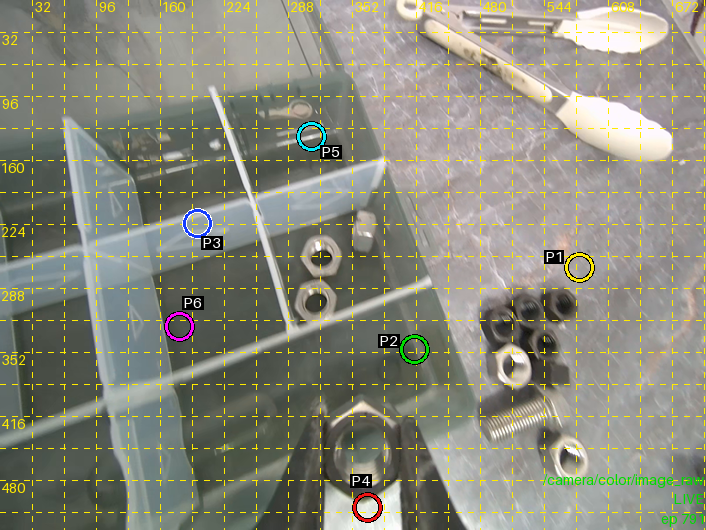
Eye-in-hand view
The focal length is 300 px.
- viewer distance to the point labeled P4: 17.1 cm.
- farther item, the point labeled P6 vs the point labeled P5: The point labeled P5.
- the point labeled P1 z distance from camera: 22.1 cm.
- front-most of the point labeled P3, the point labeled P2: The point labeled P3.
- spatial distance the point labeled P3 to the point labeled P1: 26.1 cm.
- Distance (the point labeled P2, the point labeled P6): 14.4 cm.
